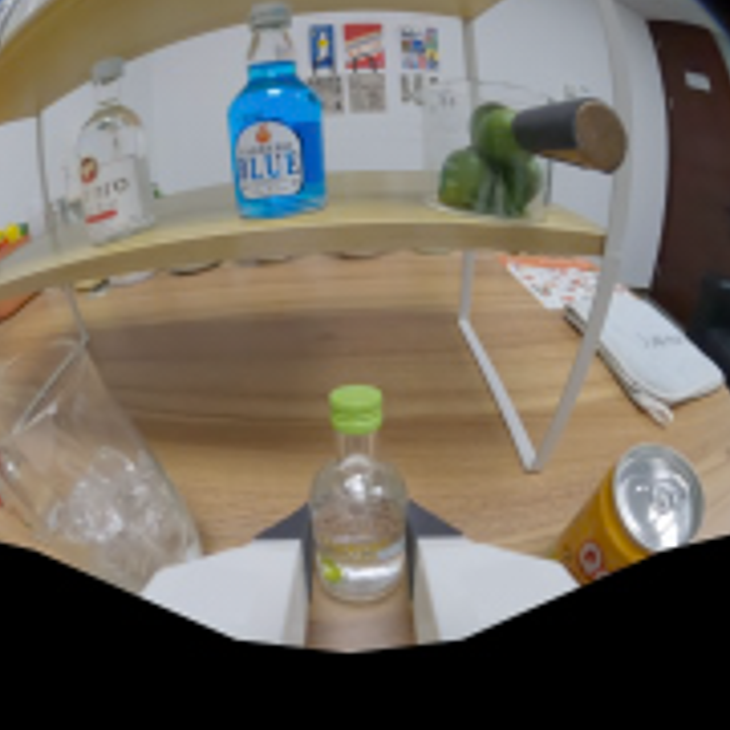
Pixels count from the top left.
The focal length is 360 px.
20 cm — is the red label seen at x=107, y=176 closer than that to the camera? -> yes
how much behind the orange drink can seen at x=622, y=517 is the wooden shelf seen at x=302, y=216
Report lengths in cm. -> around 4.2 cm
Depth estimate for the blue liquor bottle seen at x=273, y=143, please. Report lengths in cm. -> around 10.8 cm
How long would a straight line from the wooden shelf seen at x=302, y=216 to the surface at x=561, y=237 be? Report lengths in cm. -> around 10.4 cm
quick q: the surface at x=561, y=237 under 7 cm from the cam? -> no
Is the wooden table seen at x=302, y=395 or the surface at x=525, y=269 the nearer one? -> the wooden table seen at x=302, y=395
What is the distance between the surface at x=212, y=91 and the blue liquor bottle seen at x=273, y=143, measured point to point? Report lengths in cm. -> around 197.8 cm
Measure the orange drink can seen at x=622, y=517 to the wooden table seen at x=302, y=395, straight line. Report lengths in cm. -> around 24.3 cm
